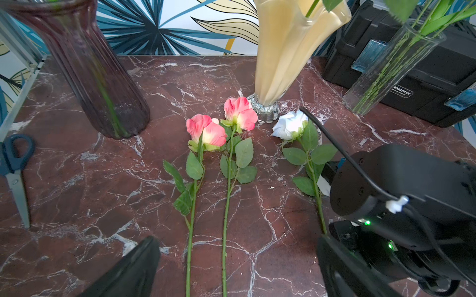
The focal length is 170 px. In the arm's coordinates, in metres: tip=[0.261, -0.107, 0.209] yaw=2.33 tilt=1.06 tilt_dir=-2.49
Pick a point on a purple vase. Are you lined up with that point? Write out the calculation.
Purple vase: at (114, 106)
Spot straight below the gripper: (214, 256)
Offset right in the picture ≈ -0.187 m
Offset up in the picture ≈ 0.198 m
Picture right, in the arm's axes = (cos(yaw), sin(yaw)) = (cos(2.33), sin(2.33)) = (-0.688, 0.725)
Picture up, in the arm's axes = (-sin(yaw), cos(yaw)) = (-0.725, -0.688)
Move = offset right * picture right + offset up * picture up = -0.187 * (-0.688, 0.725) + 0.198 * (-0.725, -0.688) = (-0.015, -0.272) m
Goal = tip + move = (0.261, -0.107) + (-0.015, -0.272) = (0.246, -0.379) m
Length of the move = sqrt((-0.015)^2 + (-0.272)^2) = 0.272 m
Lined up (within 0.02 m)? 0.272 >= 0.02, so no
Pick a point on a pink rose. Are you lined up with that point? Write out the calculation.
Pink rose: at (200, 124)
Spot straight below the gripper: (214, 256)
Offset right in the picture ≈ -0.044 m
Offset up in the picture ≈ 0.199 m
Picture right, in the arm's axes = (cos(yaw), sin(yaw)) = (cos(2.33), sin(2.33)) = (-0.688, 0.725)
Picture up, in the arm's axes = (-sin(yaw), cos(yaw)) = (-0.725, -0.688)
Move = offset right * picture right + offset up * picture up = -0.044 * (-0.688, 0.725) + 0.199 * (-0.725, -0.688) = (-0.114, -0.169) m
Goal = tip + move = (0.261, -0.107) + (-0.114, -0.169) = (0.147, -0.276) m
Length of the move = sqrt((-0.114)^2 + (-0.169)^2) = 0.204 m
Lined up (within 0.02 m)? 0.204 >= 0.02, so no
